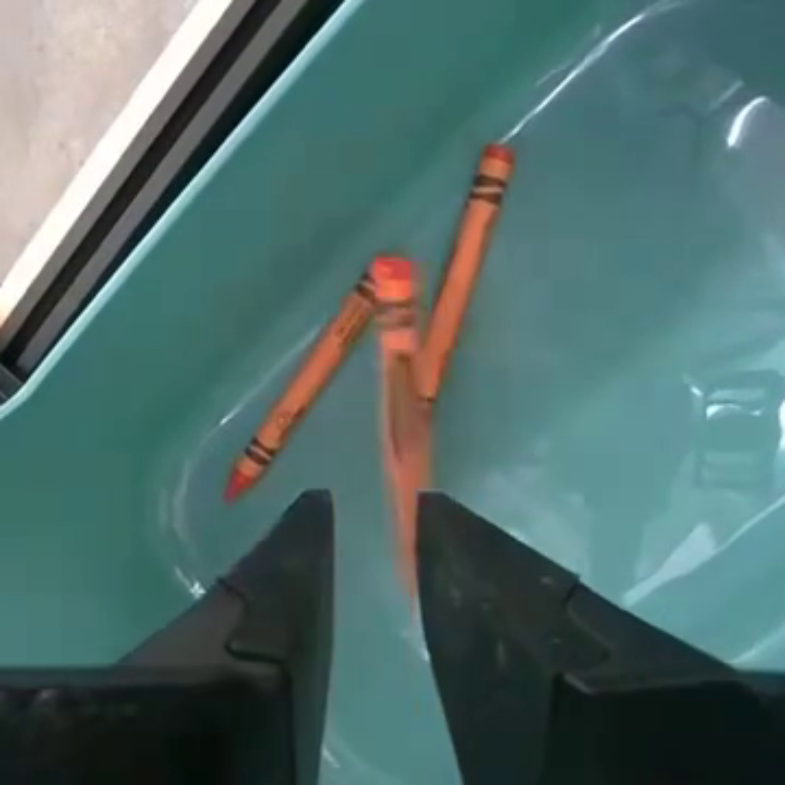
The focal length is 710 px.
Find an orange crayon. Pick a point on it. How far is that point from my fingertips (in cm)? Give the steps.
Where the fingertips would meet: at (377, 522), depth ≈ 11.0 cm
Orange crayon: at (341, 334), depth ≈ 20.8 cm
Ahead = object depth − fingertip depth = 20.8 − 11.0 = 9.8 cm
Right of the fingertips ≈ -0.1 cm
Down from the fingertips ≈ -3.8 cm
Total distance = √(ahead² + right² + down²) = √(9.8² + (-0.1)² + (-3.8)²) = 10.5 cm
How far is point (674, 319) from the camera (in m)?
0.18
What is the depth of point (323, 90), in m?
0.14
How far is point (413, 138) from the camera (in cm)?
17.8
